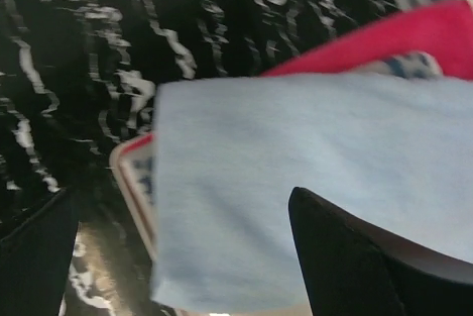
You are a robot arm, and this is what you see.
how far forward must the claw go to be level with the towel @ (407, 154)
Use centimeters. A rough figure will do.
about 10 centimeters
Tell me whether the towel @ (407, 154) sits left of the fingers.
nope
